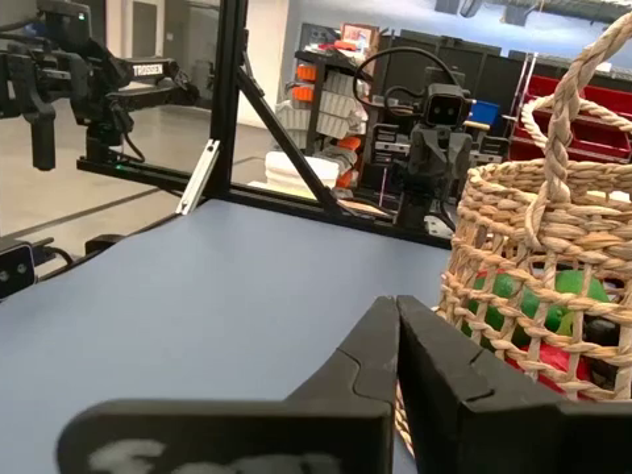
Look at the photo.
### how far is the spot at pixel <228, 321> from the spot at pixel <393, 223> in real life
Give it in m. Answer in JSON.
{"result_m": 0.422}

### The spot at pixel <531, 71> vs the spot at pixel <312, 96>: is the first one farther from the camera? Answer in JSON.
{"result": true}

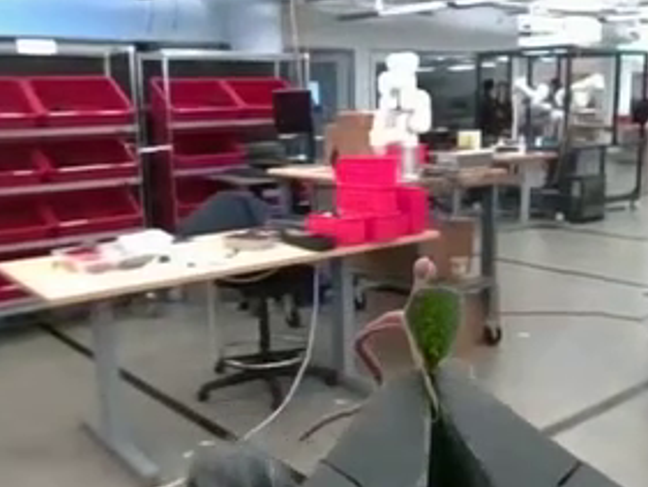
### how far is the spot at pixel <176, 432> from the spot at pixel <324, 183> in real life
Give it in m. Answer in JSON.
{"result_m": 1.364}

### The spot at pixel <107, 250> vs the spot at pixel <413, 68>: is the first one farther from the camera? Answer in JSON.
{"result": false}

